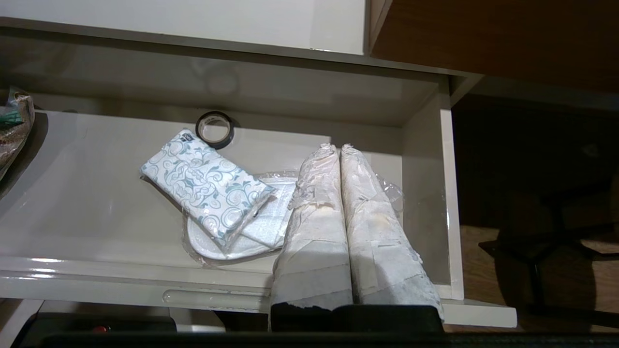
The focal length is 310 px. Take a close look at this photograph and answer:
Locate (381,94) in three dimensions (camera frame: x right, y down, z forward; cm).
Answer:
(10.0, -12.1, 45.9)

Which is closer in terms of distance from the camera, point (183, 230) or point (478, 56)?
point (478, 56)

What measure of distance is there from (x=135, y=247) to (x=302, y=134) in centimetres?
32.9

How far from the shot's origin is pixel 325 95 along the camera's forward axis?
1.569ft

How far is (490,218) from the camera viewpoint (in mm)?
979

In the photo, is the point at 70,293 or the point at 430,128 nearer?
the point at 70,293

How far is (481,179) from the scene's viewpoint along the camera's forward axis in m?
1.011

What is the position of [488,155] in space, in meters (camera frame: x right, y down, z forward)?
(0.587, -0.069, 1.042)

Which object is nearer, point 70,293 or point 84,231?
point 70,293

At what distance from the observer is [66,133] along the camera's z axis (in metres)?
0.521

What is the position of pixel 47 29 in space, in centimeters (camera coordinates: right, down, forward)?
(-31.4, -17.3, 35.9)

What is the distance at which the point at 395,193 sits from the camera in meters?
0.536

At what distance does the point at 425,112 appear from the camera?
0.475 m

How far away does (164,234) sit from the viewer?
490 mm

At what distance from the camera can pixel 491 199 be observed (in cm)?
99.6

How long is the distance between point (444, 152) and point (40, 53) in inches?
22.15

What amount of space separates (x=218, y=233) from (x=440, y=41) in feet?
1.167

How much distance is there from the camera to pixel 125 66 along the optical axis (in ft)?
1.431

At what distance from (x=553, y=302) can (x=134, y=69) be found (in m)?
1.277

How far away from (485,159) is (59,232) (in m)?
1.129

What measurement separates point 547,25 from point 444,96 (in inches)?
5.74
